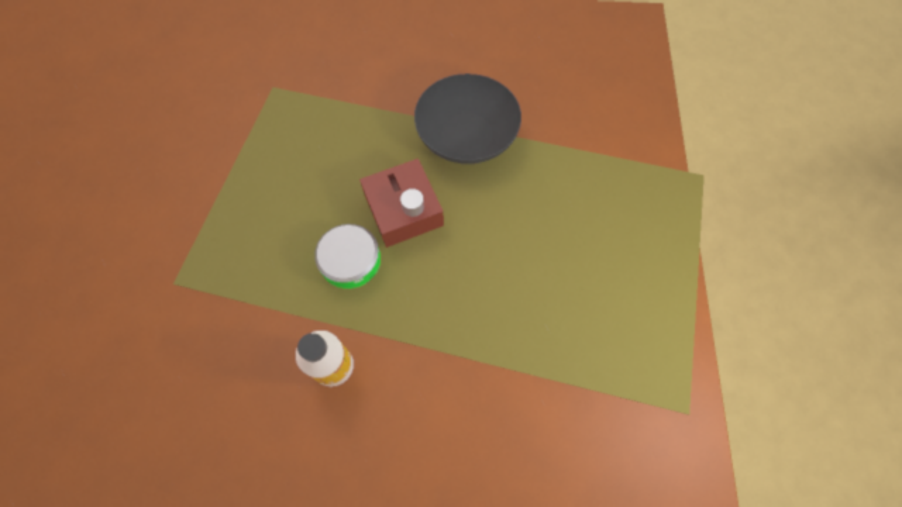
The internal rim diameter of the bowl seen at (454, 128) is 16 centimetres.
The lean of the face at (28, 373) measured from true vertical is 90 deg.
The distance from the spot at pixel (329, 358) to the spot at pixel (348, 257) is 15 centimetres.
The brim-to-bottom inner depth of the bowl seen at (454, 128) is 4 centimetres.
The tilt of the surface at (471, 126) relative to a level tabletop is 0 deg.
